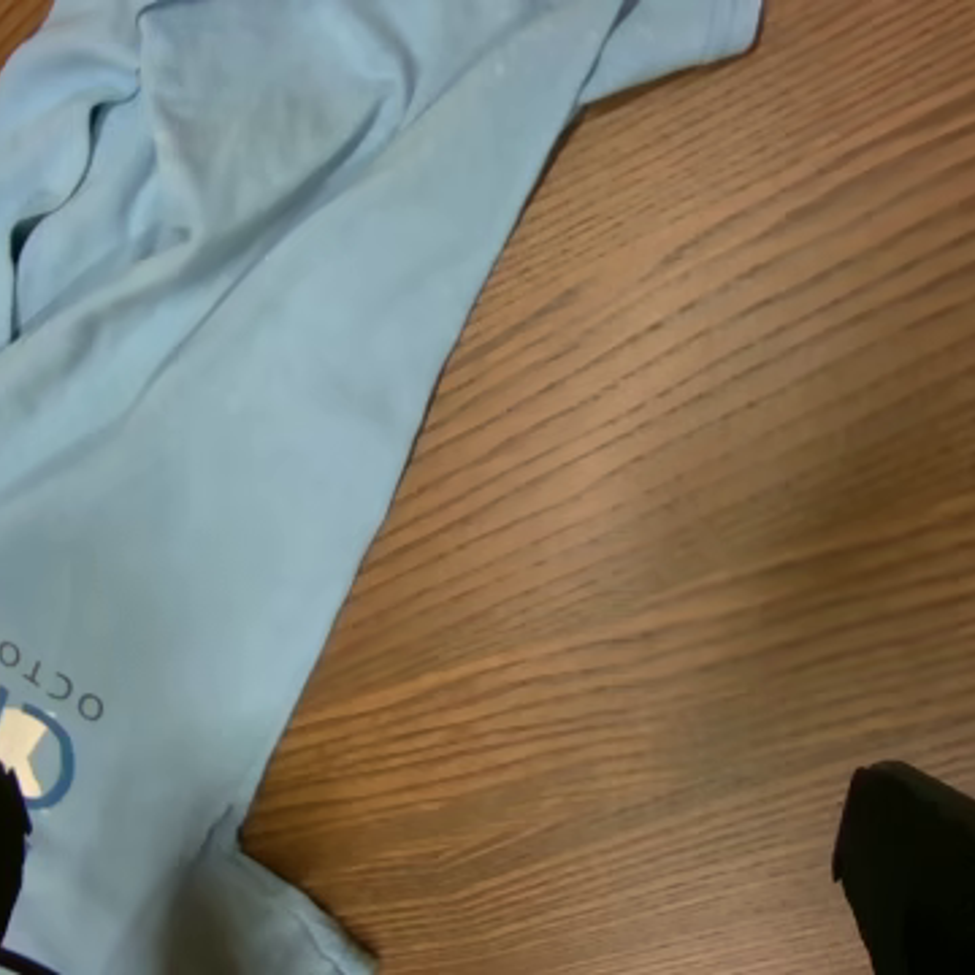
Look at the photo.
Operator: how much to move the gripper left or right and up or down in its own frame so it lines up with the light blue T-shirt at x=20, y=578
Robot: Shift 21 cm left and 15 cm down.
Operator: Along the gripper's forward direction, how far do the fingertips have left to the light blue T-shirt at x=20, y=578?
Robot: Looks like 31 cm.
